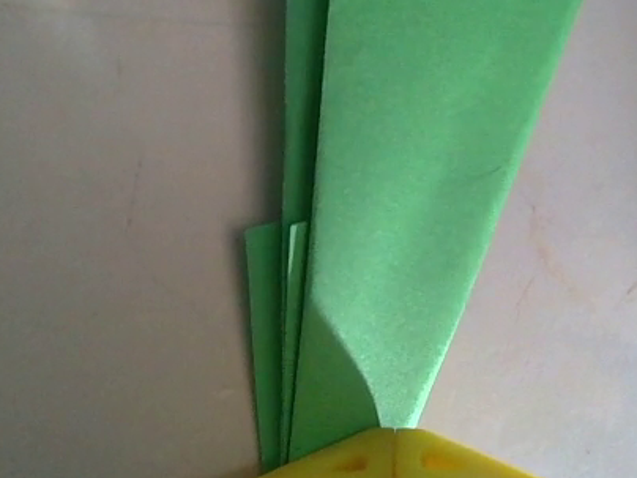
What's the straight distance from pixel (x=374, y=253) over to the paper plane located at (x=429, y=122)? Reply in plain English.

I get 0.020 metres.

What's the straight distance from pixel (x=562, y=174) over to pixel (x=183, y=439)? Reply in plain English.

I get 0.079 metres.

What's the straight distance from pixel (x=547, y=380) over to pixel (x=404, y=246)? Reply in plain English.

I get 0.055 metres.

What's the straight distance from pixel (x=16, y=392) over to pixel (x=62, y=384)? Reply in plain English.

I get 0.004 metres.

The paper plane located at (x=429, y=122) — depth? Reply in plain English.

I'd say 0.086 metres.

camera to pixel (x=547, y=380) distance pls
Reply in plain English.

Maybe 0.120 metres.

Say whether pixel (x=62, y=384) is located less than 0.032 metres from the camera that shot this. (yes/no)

No.

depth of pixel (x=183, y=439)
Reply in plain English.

About 0.074 metres from the camera.

